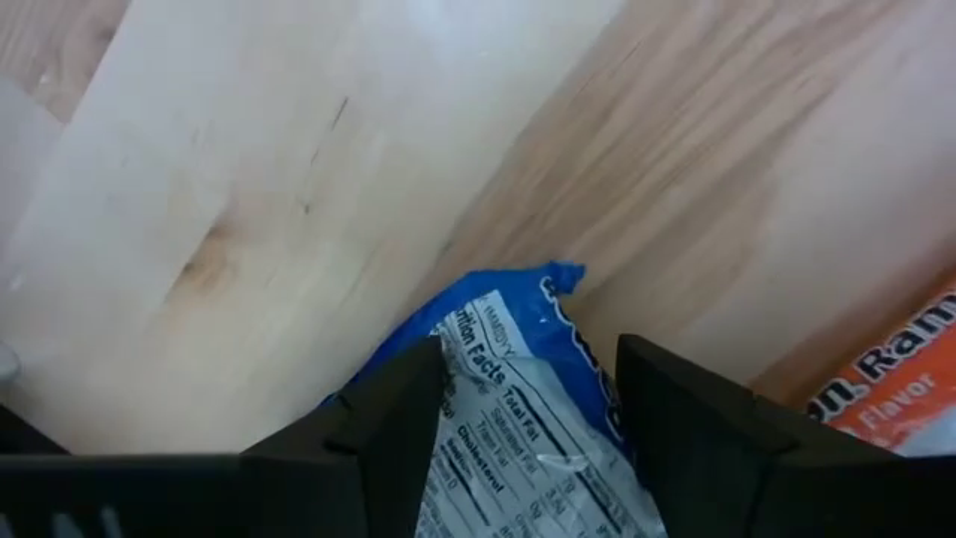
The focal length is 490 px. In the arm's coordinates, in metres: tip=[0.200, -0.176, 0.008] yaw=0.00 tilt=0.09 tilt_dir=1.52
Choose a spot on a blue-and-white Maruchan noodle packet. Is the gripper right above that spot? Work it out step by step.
Blue-and-white Maruchan noodle packet: pixel (516, 390)
Spot straight below the gripper: (527, 357)
Offset right in the image ≈ -0.004 m
Offset up in the image ≈ 0.001 m
Image right, in the arm's axes = (cos(yaw), sin(yaw)) = (cos(0.00), sin(0.00)) = (1.000, 0.000)
Image up, in the arm's axes = (-sin(yaw), cos(yaw)) = (0.000, 1.000)
Move = offset right × image right + offset up × image up = -0.004 × (1.000, 0.000) + 0.001 × (0.000, 1.000) = (-0.004, 0.001) m
Goal = tip + move = (0.200, -0.176) + (-0.004, 0.001) = (0.196, -0.175) m
Length of the move = √((-0.004)² + 0.001²) = 0.004 m
Lined up (within 0.02 m)? 0.004 < 0.02, so yes
